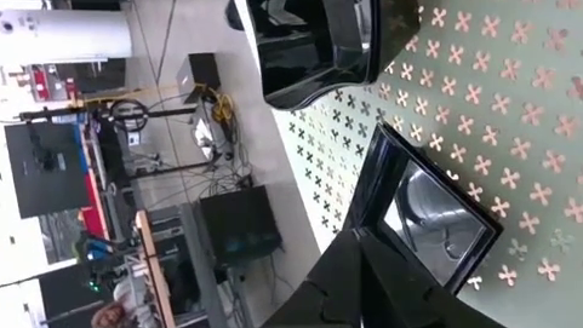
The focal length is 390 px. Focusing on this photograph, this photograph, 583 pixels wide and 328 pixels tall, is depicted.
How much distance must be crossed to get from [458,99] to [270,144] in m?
2.496

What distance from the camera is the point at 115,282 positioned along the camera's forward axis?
345.2 cm

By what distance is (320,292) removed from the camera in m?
0.070

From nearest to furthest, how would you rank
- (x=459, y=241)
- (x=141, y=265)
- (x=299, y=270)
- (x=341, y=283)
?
1. (x=341, y=283)
2. (x=459, y=241)
3. (x=299, y=270)
4. (x=141, y=265)

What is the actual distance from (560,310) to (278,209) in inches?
103.95

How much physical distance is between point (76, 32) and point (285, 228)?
13.655 feet

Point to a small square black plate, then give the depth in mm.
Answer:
(433, 214), 148 mm

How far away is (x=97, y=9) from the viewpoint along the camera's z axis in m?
5.259

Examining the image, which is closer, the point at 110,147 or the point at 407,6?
the point at 407,6

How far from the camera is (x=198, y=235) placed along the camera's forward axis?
8.986 feet

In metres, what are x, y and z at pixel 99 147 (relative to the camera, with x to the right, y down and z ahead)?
(-1.374, -0.118, 2.971)

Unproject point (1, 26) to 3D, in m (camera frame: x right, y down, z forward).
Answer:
(-3.298, -1.575, 4.861)

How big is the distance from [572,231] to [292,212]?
2.457 m

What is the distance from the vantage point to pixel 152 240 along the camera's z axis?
106.29 inches

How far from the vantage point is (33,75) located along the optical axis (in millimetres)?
5475

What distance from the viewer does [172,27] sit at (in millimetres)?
4028

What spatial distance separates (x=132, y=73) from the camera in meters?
5.828

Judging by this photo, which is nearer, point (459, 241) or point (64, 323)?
point (459, 241)
